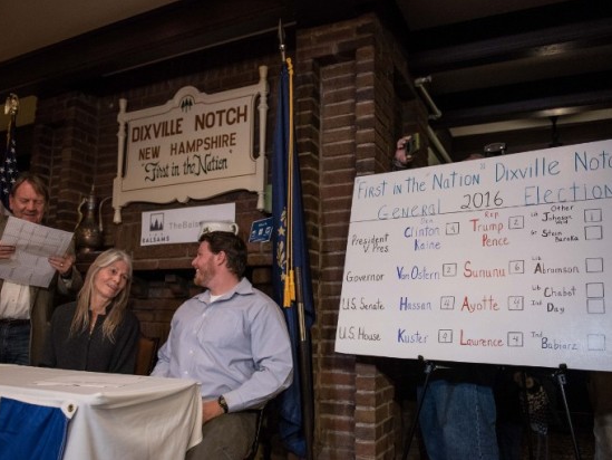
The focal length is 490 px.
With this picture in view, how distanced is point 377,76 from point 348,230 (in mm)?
833

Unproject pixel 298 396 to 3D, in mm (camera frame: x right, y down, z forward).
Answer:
(-34, 738, 2178)

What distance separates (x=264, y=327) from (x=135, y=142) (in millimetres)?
1943

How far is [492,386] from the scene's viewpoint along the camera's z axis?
6.74ft

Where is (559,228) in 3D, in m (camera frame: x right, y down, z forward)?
(1.00, -0.01, 1.92)

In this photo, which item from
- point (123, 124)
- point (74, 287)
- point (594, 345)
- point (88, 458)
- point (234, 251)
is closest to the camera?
point (88, 458)

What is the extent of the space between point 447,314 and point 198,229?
1610 millimetres

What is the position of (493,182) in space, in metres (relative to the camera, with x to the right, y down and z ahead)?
(0.82, -0.21, 2.12)

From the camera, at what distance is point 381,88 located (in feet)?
8.71

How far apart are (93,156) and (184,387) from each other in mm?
2551

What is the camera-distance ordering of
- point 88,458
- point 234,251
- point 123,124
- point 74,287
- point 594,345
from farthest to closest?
point 123,124 > point 74,287 > point 234,251 > point 594,345 > point 88,458

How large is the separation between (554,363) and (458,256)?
0.56 metres

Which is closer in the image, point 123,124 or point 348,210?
point 348,210

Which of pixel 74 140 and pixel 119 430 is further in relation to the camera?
pixel 74 140

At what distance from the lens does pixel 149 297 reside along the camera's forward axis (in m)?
3.24

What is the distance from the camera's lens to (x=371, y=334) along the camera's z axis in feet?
7.24

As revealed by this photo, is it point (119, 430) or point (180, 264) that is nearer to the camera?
point (119, 430)

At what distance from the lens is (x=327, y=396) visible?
97.7 inches

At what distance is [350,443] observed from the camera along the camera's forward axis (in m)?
2.39

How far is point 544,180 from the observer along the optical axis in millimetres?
2010

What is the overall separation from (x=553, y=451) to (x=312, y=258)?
2.05m

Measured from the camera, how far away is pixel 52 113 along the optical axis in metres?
3.59

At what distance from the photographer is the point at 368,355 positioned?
2.25 m
